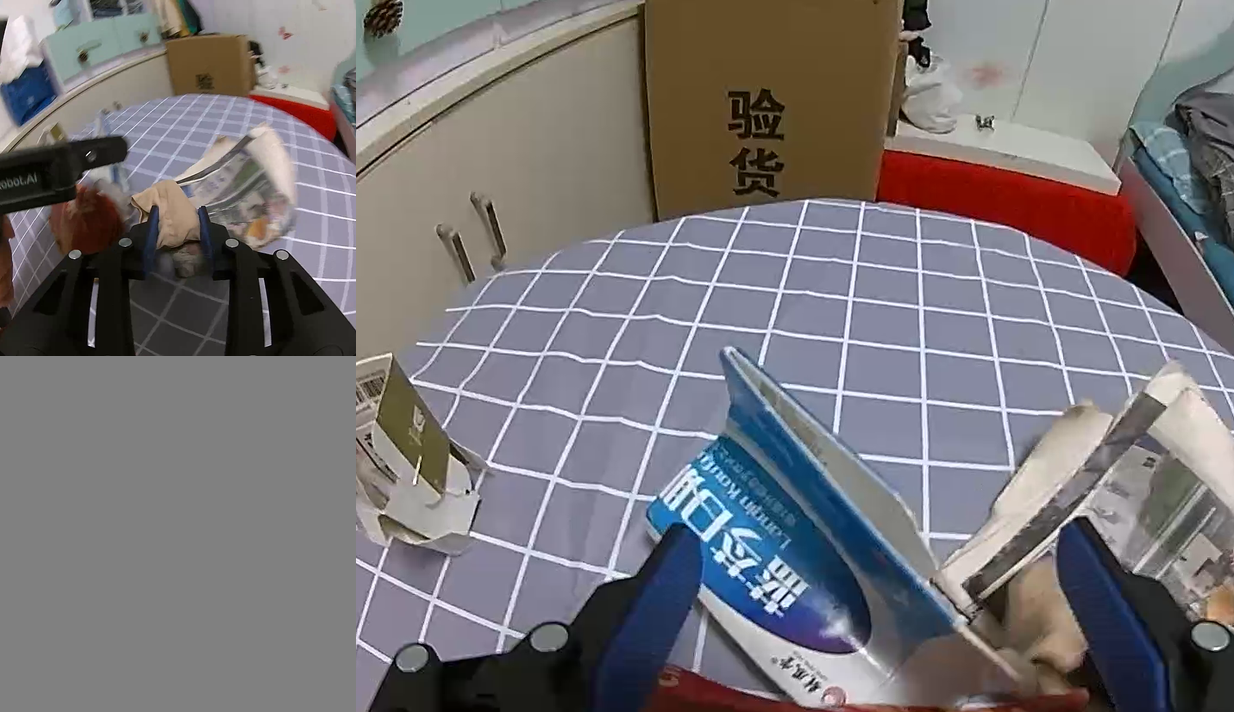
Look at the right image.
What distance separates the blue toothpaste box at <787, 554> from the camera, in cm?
Maybe 15.6 centimeters.
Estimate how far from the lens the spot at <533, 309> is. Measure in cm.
Somewhere near 27.7 centimeters.
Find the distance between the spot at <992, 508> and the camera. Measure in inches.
About 7.6 inches from the camera.
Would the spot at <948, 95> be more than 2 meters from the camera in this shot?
no
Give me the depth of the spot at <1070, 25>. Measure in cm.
117.0 centimeters, roughly.
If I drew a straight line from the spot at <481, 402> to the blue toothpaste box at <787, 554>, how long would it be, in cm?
Around 17.6 centimeters, point to point.
